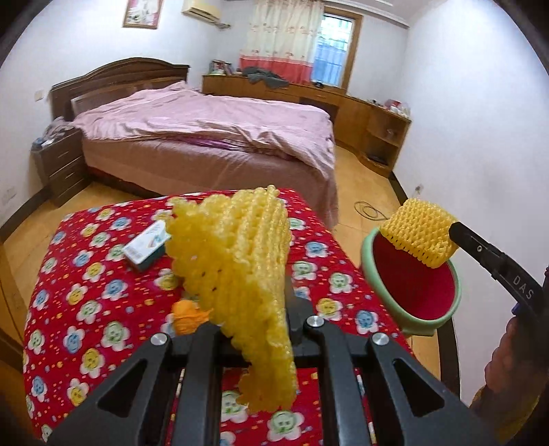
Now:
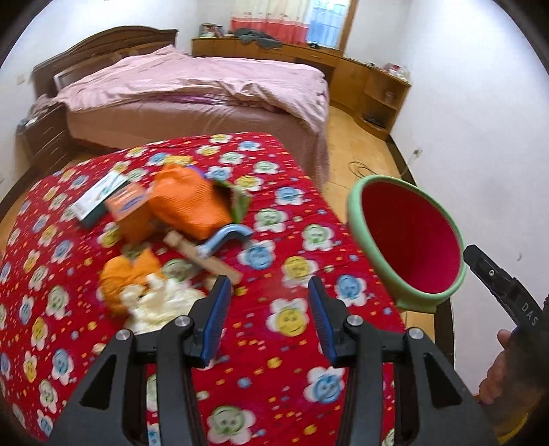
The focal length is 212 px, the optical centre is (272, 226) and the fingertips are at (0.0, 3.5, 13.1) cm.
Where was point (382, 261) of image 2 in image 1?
[389, 298]
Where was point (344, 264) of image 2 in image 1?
[361, 302]
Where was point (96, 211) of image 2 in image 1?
[151, 257]
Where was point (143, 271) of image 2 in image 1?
[209, 312]
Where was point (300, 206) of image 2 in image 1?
[326, 257]
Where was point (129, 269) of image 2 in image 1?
[196, 310]
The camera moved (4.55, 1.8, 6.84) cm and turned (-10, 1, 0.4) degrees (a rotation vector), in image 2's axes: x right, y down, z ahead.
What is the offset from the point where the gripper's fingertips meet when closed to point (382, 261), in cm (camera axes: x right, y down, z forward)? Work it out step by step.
In image 1: (389, 298)
Lens distortion: too large to triangulate
Depth: about 22.9 cm
Right of the camera: about 13.4 cm
Down from the camera: about 4.3 cm
From the fingertips = (right, down, depth) - fingertips = (13.4, 4.3, 22.9) - (0.0, 3.5, 13.1) = (13.4, 0.8, 9.8) cm
Is that point where the fingertips would close? no
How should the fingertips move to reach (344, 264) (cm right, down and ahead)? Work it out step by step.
In image 1: (361, 302)
Lens distortion: too large to triangulate
Depth: about 22.5 cm
Right of the camera: about 8.1 cm
Down from the camera: about 4.2 cm
From the fingertips = (right, down, depth) - fingertips = (8.1, 4.2, 22.5) - (0.0, 3.5, 13.1) = (8.1, 0.7, 9.4) cm
Is that point where the fingertips would close? no
